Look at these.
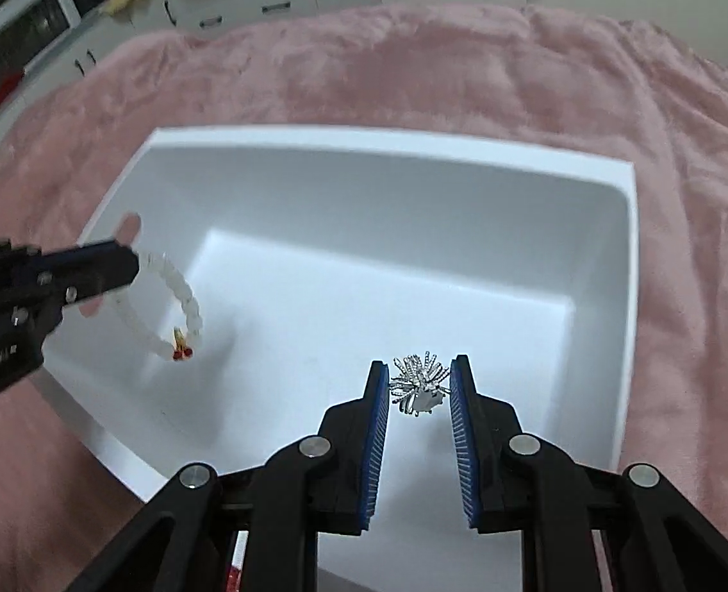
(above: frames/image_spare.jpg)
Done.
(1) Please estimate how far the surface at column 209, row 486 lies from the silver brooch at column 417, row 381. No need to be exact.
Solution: My estimate is 3 in.
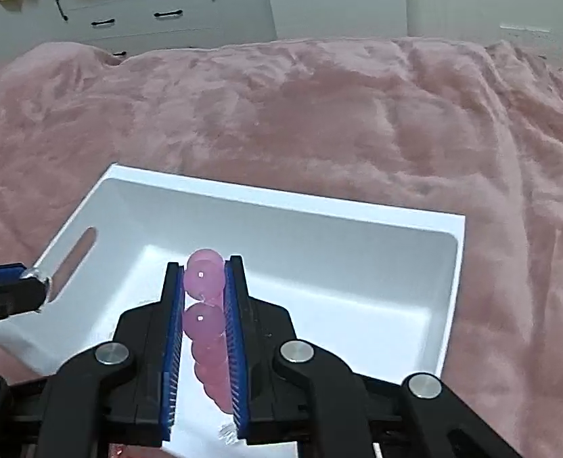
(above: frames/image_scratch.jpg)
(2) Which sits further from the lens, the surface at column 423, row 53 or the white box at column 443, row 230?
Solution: The surface at column 423, row 53 is further.
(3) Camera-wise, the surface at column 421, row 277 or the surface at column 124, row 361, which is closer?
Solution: The surface at column 124, row 361 is closer.
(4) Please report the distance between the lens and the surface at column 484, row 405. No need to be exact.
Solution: The depth is 10 in.
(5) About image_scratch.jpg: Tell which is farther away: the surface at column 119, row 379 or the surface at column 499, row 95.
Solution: The surface at column 499, row 95 is the more distant one.
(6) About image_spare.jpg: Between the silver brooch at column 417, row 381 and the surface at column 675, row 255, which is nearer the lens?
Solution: The silver brooch at column 417, row 381 is nearer the lens.
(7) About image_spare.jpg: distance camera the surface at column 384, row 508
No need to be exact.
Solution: The depth is 7 in.
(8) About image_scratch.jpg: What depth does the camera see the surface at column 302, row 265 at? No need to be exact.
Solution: About 13 in.
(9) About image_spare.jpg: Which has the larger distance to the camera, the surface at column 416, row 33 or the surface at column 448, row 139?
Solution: It would be the surface at column 416, row 33.
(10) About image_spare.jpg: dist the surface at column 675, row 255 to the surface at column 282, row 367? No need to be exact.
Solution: My estimate is 10 in.
